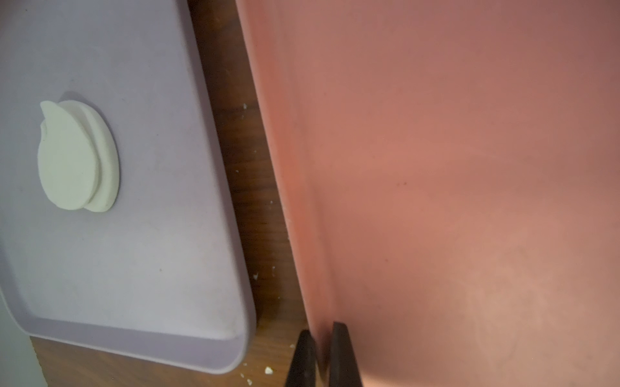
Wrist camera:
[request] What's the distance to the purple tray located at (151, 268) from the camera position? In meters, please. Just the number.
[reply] 0.137
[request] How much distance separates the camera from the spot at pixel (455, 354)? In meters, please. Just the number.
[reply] 0.081
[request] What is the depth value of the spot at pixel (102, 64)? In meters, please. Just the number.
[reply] 0.119
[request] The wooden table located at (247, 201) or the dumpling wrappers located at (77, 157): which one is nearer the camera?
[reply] wooden table
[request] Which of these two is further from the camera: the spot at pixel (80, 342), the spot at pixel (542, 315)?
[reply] spot at pixel (80, 342)
